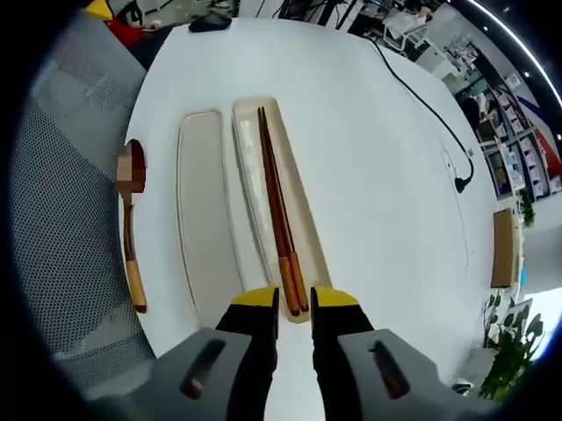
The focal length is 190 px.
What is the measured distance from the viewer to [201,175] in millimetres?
173

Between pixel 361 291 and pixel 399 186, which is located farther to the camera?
pixel 399 186

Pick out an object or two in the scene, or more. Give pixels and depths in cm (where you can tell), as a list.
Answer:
- white table (369, 149): 23.7 cm
- chopsticks (279, 219): 17.3 cm
- lid (204, 219): 16.4 cm
- cutlery case (303, 237): 16.9 cm
- wooden spoon (129, 239)

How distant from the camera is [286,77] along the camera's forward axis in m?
0.238

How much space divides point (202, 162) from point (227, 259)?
4.02 inches

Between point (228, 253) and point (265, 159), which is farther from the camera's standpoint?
point (265, 159)

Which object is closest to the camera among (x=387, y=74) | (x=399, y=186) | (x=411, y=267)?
(x=411, y=267)

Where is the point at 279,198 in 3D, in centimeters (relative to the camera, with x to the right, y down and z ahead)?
(-0.9, -0.8, 17.7)

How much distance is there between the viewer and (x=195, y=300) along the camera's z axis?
14.4cm

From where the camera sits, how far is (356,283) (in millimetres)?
185

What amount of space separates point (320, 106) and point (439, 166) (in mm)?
282

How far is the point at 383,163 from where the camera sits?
9.36 inches

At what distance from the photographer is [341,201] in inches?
8.06

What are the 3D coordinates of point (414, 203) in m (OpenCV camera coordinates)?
(0.193, -0.004, 0.237)

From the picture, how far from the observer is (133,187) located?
0.476ft

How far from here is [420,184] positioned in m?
0.251

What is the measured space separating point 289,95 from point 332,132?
82 millimetres

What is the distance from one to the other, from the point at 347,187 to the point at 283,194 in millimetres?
82
